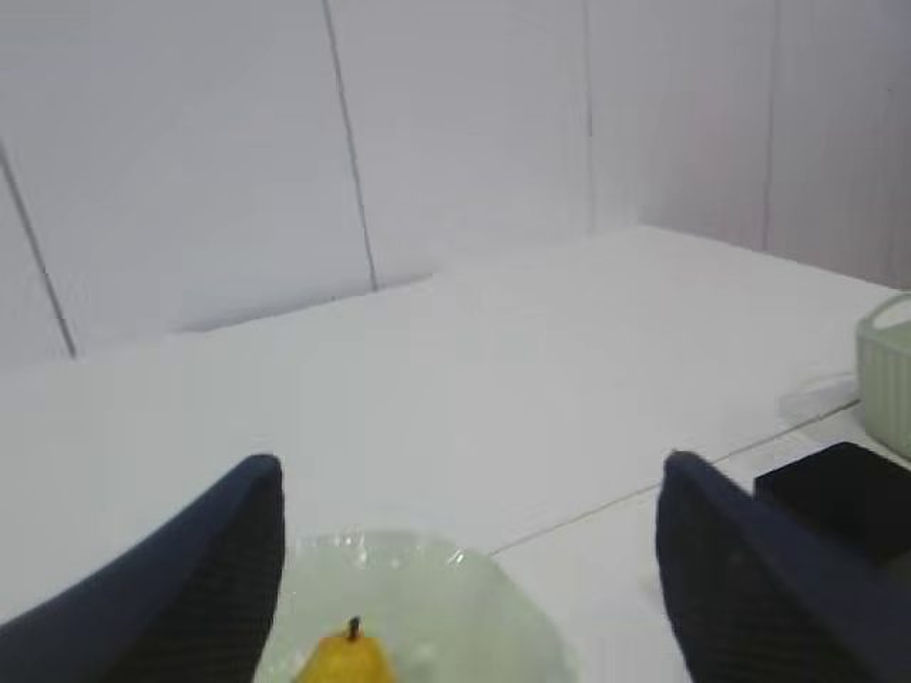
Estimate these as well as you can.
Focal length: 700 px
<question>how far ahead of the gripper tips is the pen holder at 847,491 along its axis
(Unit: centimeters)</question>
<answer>21.0</answer>
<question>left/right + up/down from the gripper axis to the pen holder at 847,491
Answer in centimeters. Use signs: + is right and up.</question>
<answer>19.9, -14.3</answer>
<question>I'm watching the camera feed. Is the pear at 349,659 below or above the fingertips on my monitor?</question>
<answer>below</answer>
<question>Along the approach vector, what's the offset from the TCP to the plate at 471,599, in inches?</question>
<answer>8.7</answer>
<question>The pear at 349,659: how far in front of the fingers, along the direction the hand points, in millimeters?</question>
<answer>134</answer>
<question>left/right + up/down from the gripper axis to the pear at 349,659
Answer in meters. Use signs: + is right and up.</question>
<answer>-0.050, -0.178</answer>
